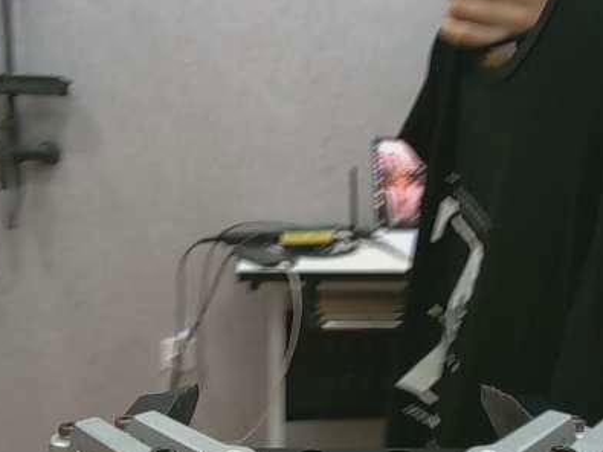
I want to know how far the spot at pixel (x=174, y=51) is from the camera. [m] Answer in JSON.

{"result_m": 1.56}

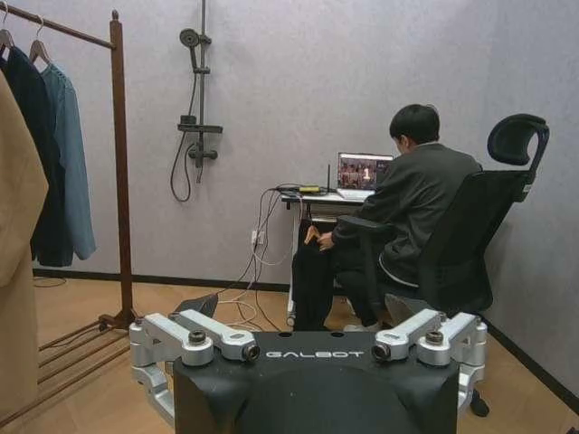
I want to know how far the spot at pixel (x=78, y=82) is from the camera. [m] Answer in JSON.

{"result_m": 2.30}

